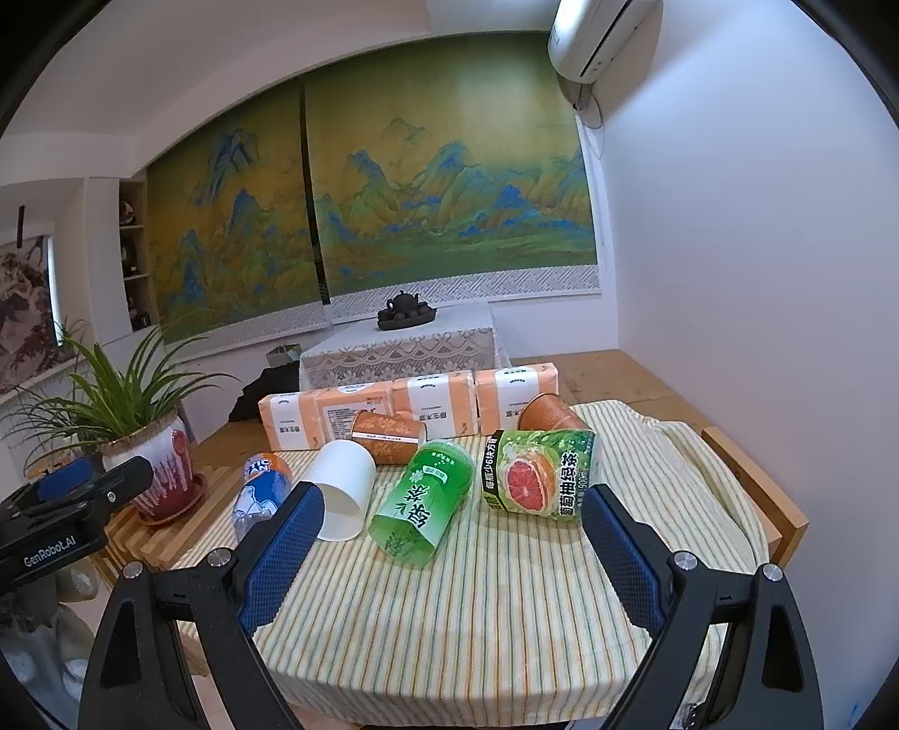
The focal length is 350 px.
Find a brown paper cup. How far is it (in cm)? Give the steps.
Position in the image: (391, 439)
Opposite edges: (382, 464), (391, 416)
Apparent size = sqrt((391 - 382)**2 + (464 - 416)**2) = 49 px
Physical size ~ 6.1 cm
Distance from the camera = focal length * physical size / apparent size = 350 * 6.1 / 49 = 43.6 cm
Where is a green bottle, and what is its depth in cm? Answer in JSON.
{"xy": [410, 523], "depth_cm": 25.5}
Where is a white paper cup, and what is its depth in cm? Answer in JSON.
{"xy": [341, 470], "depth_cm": 31.7}
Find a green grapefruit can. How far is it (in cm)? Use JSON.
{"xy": [532, 472], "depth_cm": 28.0}
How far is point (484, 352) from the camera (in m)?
1.128
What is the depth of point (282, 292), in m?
1.795
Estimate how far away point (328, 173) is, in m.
1.542
